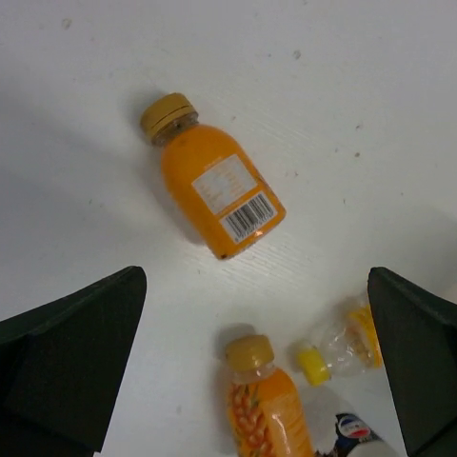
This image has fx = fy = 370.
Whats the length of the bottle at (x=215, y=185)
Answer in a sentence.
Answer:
Judging from the image, the bottle at (x=215, y=185) is about 11.8 cm long.
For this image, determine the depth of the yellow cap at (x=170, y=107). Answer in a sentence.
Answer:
The camera sees the yellow cap at (x=170, y=107) at a depth of 25.6 cm.
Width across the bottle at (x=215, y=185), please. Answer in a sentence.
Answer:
A grasp on the bottle at (x=215, y=185) requires a jaw opening of about 5.8 cm.
